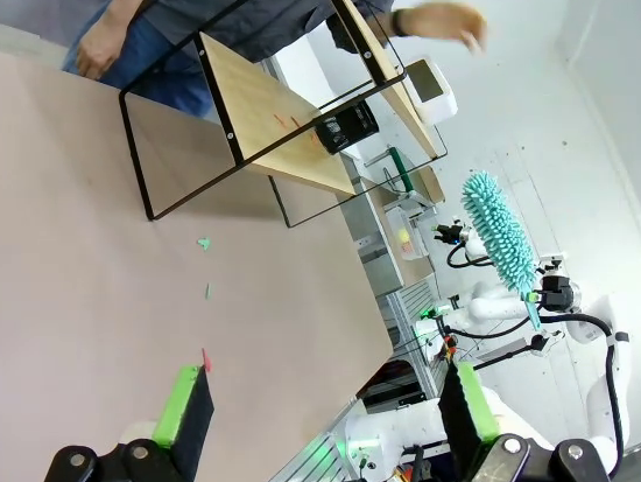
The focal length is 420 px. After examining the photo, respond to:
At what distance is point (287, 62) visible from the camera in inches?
55.55

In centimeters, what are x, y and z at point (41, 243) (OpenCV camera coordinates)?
(-27.7, 0.1, 35.7)

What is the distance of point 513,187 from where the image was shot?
3317 millimetres

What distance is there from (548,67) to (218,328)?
369.7cm

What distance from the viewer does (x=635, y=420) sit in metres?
2.722

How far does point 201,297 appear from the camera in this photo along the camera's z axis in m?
0.554

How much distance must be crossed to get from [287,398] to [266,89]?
480 mm

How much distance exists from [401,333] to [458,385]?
2088 millimetres

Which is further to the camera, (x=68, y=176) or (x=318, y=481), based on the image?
(x=318, y=481)

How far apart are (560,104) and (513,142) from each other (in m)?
0.560

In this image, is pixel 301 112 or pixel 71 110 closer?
pixel 71 110

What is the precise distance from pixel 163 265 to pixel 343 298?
0.554m

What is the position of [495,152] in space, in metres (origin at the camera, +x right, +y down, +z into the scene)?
(1.510, -0.763, 3.374)

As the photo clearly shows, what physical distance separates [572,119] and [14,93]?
375.1cm

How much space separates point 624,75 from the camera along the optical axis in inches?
91.39

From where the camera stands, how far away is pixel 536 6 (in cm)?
240.2

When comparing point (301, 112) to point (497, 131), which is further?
point (497, 131)

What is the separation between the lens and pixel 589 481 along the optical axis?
71mm

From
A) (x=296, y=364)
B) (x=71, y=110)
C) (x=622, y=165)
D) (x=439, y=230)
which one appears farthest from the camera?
(x=622, y=165)

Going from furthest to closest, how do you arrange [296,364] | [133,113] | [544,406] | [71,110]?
1. [544,406]
2. [296,364]
3. [133,113]
4. [71,110]

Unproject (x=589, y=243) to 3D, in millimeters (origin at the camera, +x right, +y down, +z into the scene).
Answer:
(2228, 6, 3015)

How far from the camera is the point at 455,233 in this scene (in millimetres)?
2151

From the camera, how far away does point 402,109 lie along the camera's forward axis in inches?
19.12
